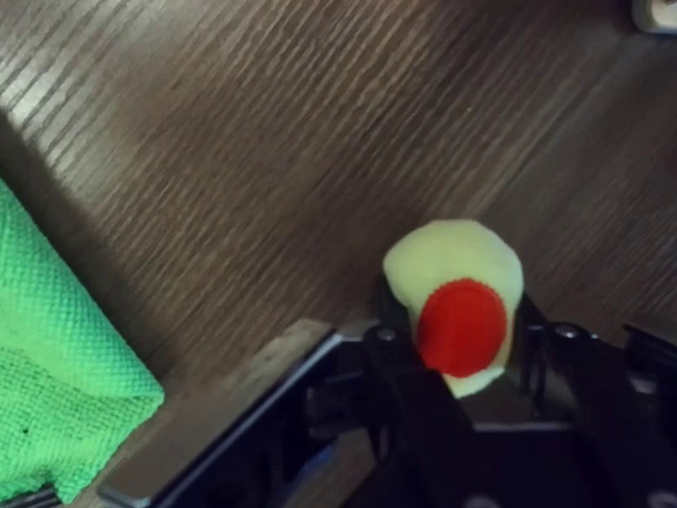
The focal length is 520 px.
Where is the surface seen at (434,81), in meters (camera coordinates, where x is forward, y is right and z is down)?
(0.172, 0.032, -0.058)

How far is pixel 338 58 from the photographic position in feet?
0.547

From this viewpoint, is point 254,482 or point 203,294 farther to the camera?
point 203,294

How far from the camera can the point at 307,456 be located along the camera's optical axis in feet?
0.312

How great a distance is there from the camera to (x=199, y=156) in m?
0.169

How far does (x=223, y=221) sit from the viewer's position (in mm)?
175

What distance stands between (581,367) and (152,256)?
134mm

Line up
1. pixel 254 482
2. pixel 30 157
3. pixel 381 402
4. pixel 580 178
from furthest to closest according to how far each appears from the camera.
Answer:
pixel 580 178
pixel 30 157
pixel 381 402
pixel 254 482

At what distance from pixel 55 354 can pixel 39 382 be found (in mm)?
27

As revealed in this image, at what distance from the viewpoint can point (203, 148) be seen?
0.169m

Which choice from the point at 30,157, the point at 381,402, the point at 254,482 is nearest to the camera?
the point at 254,482

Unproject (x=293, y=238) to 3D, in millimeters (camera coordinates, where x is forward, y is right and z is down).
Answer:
(179, -15, -5)

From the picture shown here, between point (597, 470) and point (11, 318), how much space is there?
147 mm

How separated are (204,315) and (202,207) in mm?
37

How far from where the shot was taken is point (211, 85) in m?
0.164

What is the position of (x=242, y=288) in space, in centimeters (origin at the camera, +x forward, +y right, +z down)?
(18.1, -3.3, 1.2)

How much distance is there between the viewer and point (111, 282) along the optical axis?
0.175 metres

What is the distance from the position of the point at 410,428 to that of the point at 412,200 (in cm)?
10.5

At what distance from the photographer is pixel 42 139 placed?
0.531ft

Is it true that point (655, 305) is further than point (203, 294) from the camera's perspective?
Yes

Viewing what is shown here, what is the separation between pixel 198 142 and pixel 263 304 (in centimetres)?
5.9

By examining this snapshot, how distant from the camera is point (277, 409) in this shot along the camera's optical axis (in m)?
0.102

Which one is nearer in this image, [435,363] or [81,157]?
[435,363]
